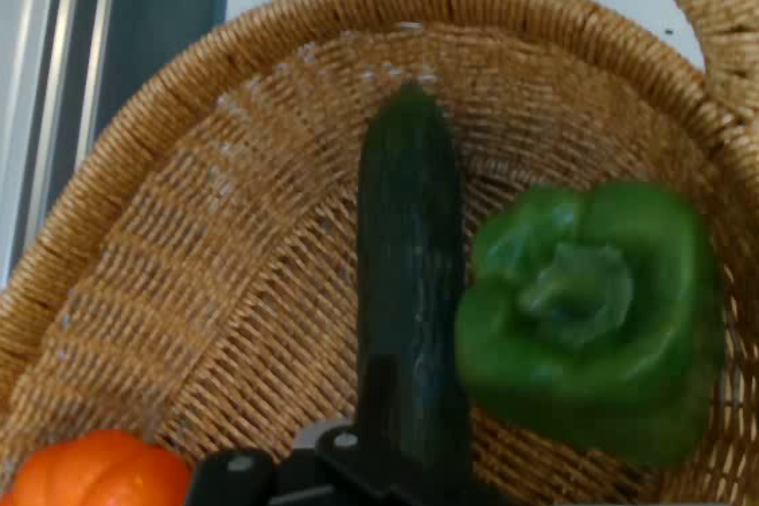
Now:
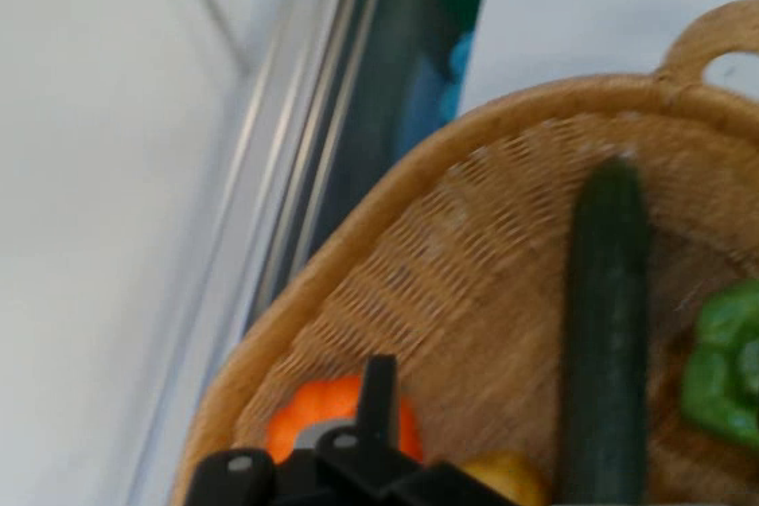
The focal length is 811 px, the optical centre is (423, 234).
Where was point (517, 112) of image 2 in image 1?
[257, 40]
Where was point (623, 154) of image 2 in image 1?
[419, 77]
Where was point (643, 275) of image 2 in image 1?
[455, 243]
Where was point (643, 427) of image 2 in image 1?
[470, 454]
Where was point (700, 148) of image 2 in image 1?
[507, 62]
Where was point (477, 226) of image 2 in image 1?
[249, 198]
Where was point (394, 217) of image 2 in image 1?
[121, 205]
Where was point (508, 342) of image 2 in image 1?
[306, 345]
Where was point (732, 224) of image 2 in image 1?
[562, 156]
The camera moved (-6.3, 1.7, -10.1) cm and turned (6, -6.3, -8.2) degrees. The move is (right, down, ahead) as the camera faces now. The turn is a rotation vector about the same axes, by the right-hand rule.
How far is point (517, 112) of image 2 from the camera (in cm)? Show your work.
Match in image 1: (257, 40)
Lens distortion: small
Without the rotation = (257, 40) rotated by (-6, 6.3, 8.2) degrees = (373, 115)
Parallax in x = 373 − 517 = -144 px
Pixels from centre = 373 − 423 = -50 px
Depth = (focal length × move right − pixels from centre × move ahead) / parallax = (811 × (-6.3) − (-50) × (-10.1)) / (-144) = (-5109.3 − 505) / (-144) = -5614.3 / (-144) = 39.0 cm
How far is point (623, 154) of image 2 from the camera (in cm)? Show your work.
Match in image 1: (419, 77)
Lens distortion: small
Without the rotation = (419, 77) rotated by (-6, 6.3, 8.2) degrees = (524, 170)
Parallax in x = 524 − 623 = -99 px
Pixels from centre = 524 − 423 = 101 px
Depth = (focal length × move right − pixels from centre × move ahead) / parallax = (811 × (-6.3) − 101 × (-10.1)) / (-99) = (-5109.3 − (-1020.1)) / (-99) = -4089.2 / (-99) = 41.3 cm
